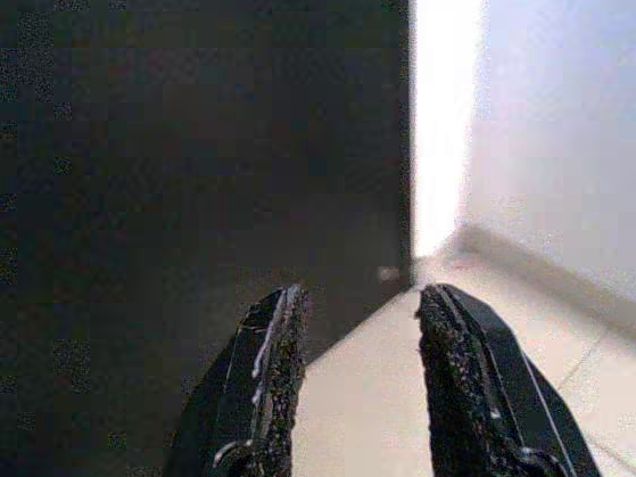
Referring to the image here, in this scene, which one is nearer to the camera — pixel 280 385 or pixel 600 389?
pixel 280 385

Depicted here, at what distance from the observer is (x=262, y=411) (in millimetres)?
74

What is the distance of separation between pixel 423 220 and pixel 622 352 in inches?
18.41

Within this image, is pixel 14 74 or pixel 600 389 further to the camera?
pixel 600 389

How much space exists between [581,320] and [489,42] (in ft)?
1.951

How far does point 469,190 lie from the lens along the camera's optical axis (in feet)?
3.486

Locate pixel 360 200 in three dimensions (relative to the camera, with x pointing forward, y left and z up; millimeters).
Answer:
(834, -72, 66)

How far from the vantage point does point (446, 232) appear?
108.8 centimetres

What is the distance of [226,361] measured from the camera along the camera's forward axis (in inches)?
3.19

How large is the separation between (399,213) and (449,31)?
13.01 inches

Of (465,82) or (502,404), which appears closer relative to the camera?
(502,404)

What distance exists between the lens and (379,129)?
0.788m

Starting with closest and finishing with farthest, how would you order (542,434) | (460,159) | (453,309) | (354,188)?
1. (542,434)
2. (453,309)
3. (354,188)
4. (460,159)

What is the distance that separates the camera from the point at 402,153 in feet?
2.775

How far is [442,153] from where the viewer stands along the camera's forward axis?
94.1cm

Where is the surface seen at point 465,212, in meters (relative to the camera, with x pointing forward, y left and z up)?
(1.097, -0.341, 0.060)

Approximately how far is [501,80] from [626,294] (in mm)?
469

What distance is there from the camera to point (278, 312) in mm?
93

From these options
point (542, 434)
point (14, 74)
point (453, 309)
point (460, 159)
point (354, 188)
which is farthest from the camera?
point (460, 159)

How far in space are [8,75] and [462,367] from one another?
477mm

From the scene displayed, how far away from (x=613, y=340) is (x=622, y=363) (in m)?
0.050

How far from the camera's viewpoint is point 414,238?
996mm

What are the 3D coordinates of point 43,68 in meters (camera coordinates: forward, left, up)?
(0.428, 0.251, 0.155)
